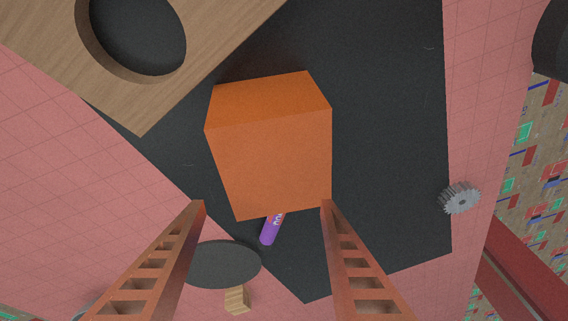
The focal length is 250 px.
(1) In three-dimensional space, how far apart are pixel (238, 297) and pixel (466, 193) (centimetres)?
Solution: 27.0
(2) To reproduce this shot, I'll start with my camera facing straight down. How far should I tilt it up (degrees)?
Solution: 38
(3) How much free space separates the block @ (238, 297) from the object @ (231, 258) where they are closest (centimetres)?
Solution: 0.5
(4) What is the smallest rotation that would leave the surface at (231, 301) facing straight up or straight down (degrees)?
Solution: 90
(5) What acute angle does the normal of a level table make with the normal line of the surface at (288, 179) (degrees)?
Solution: 0
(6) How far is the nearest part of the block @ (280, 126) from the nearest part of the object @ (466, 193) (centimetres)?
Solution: 15.1
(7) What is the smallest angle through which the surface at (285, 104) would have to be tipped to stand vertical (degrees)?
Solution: 0
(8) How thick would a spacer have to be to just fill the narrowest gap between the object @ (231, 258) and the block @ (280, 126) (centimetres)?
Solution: 9.5
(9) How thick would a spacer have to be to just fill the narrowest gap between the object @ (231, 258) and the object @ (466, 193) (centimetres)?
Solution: 19.6
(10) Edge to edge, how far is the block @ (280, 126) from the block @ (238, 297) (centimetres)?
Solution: 18.4
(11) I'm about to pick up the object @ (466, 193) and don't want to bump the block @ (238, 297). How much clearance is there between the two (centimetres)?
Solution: 24.2
